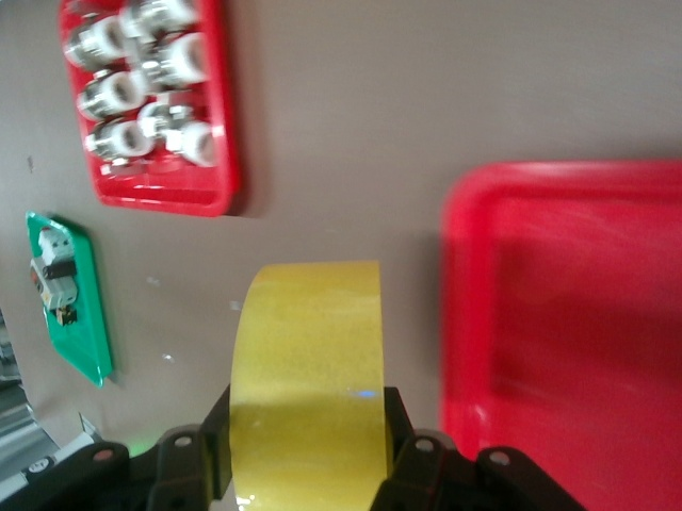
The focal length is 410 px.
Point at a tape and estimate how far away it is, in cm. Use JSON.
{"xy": [306, 394], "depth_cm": 12.4}
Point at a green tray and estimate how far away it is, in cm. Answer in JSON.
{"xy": [81, 341], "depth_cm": 86.6}
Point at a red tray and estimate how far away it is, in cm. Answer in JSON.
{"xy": [562, 268], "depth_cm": 25.5}
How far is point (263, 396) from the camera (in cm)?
12.6
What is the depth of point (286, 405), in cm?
12.4
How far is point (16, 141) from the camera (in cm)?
85.6
